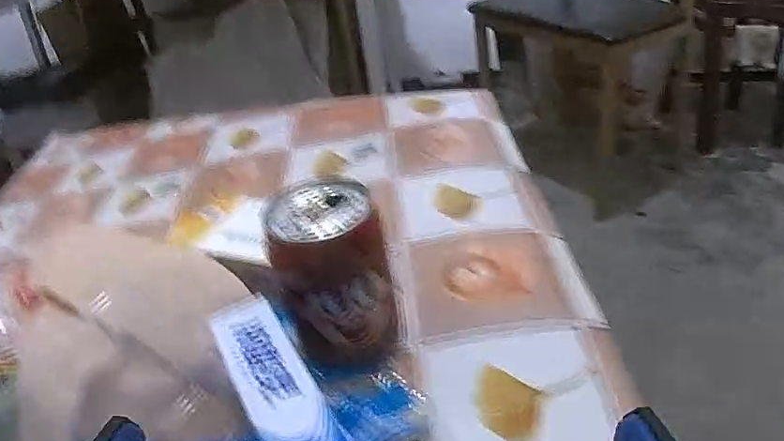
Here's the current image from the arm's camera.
The can @ [323, 232] length in cm? Around 10.2 cm.
Looking at the picture, what's the actual width of the can @ [323, 232] in cm? Around 5.8 cm.
Say the depth of the can @ [323, 232]. (Unit: cm) Around 28.2 cm.
